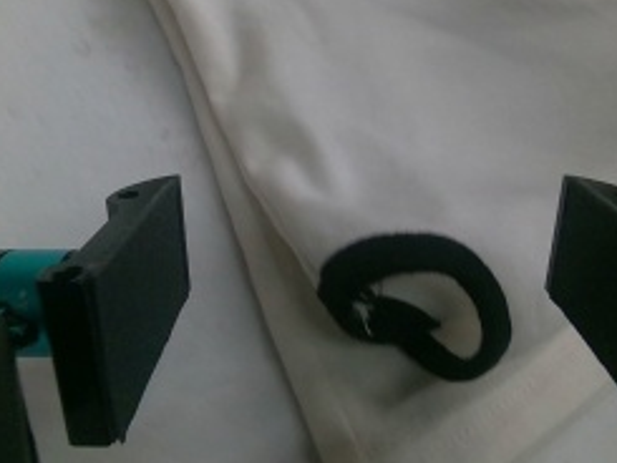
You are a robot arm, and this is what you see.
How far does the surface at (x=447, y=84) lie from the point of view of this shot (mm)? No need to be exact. 189 millimetres
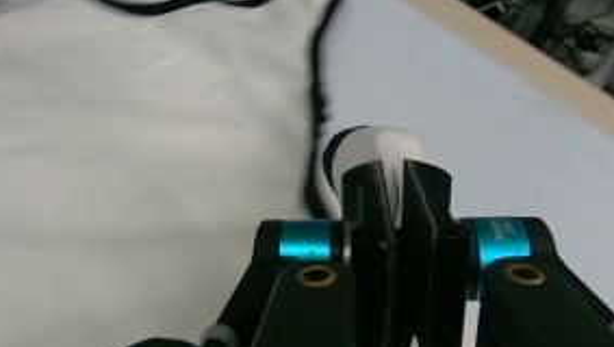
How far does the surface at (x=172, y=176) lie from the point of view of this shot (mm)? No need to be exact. 226 millimetres
